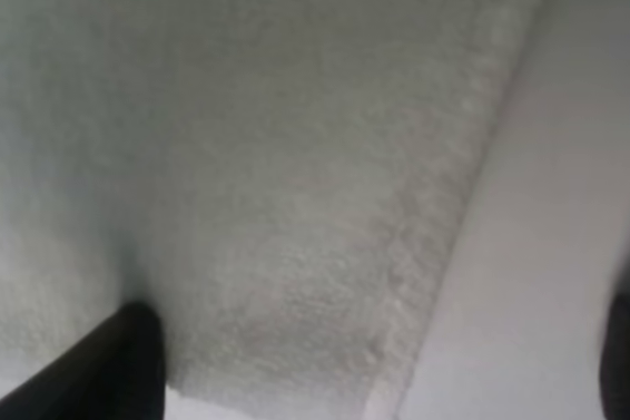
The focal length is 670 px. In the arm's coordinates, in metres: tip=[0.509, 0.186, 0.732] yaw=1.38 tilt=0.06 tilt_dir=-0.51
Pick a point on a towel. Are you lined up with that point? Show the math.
Towel: at (274, 146)
Spot straight below the gripper: (375, 325)
Gap right in the image: about -0.016 m
Gap up in the image: about 0.037 m
Image right, in the arm's axes = (cos(yaw), sin(yaw)) = (cos(1.38), sin(1.38)) = (0.190, 0.982)
Image up, in the arm's axes = (-sin(yaw), cos(yaw)) = (-0.982, 0.190)
Move = gap right * image right + gap up * image up = -0.016 * (0.190, 0.982) + 0.037 * (-0.982, 0.190) = (-0.039, -0.009) m
Goal = tip + move = (0.509, 0.186) + (-0.039, -0.009) = (0.470, 0.177) m
Length of the move = sqrt((-0.039)^2 + (-0.009)^2) = 0.040 m
Lined up (within 0.02 m)? 0.040 >= 0.02, so no
